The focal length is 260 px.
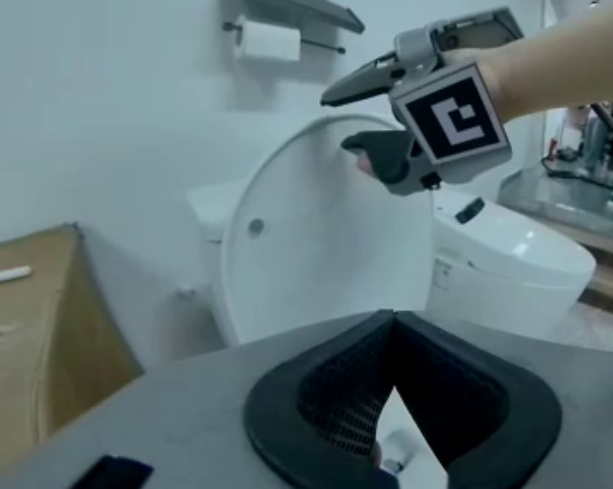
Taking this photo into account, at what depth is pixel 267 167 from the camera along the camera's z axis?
24.9 cm

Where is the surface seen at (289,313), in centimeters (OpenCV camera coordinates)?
(-2.4, 8.9, 35.2)

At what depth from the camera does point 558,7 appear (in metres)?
1.283

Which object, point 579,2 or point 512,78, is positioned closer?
point 512,78

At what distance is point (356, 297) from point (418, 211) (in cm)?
17.8

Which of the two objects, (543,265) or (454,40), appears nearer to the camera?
(454,40)

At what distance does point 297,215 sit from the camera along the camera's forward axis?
0.979 feet

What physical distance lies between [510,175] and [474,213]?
156.2 cm

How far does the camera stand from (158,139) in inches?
16.64

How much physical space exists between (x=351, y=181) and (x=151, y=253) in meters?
0.407

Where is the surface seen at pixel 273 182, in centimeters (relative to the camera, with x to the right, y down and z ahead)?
(-3.4, -6.0, 26.1)

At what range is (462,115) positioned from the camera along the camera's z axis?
0.107m

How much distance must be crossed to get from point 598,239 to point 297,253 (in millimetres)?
1868

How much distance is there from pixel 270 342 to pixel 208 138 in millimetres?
469

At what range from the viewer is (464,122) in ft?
0.358

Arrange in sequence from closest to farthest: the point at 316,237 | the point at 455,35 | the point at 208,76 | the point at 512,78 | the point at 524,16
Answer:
the point at 512,78
the point at 455,35
the point at 316,237
the point at 208,76
the point at 524,16

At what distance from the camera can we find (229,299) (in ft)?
0.981

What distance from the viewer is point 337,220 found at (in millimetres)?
334

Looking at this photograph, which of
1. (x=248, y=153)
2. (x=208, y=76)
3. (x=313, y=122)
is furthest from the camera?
(x=248, y=153)

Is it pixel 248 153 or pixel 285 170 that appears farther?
pixel 248 153

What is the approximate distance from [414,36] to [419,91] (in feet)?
0.226

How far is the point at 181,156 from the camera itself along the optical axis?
45.8cm

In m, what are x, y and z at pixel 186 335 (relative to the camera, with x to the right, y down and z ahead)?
(-0.278, 0.211, 0.613)
